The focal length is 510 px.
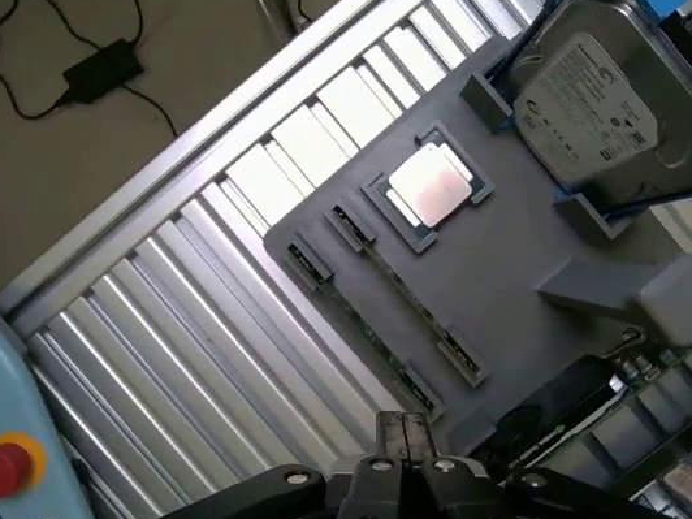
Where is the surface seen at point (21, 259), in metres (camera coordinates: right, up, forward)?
(-0.775, -0.001, 1.233)

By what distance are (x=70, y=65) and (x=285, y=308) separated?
1163 mm

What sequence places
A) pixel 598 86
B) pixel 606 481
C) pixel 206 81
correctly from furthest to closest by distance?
pixel 206 81
pixel 606 481
pixel 598 86

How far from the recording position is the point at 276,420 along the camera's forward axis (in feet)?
1.126

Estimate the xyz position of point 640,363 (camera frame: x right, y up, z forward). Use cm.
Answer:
(15.5, -5.5, 26.2)

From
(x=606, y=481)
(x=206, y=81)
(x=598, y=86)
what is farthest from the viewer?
(x=206, y=81)

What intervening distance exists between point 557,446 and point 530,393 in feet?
0.240

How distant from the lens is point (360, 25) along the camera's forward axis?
34.4cm

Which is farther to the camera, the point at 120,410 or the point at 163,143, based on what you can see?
the point at 163,143

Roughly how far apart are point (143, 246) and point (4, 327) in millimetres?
96

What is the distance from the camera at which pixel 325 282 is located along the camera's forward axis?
1.068 ft

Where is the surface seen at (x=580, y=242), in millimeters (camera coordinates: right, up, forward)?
(153, 11, 329)

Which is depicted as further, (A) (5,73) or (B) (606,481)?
(A) (5,73)

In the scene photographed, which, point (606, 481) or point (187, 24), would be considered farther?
point (187, 24)

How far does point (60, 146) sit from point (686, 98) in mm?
1323

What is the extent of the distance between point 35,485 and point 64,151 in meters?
1.104

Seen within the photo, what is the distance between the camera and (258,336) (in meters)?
0.344

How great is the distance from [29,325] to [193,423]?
0.130 m

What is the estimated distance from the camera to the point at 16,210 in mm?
1231

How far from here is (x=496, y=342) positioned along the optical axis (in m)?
0.330

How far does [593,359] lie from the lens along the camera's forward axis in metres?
0.287

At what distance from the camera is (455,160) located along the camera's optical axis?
12.61 inches

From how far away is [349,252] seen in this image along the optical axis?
335 millimetres
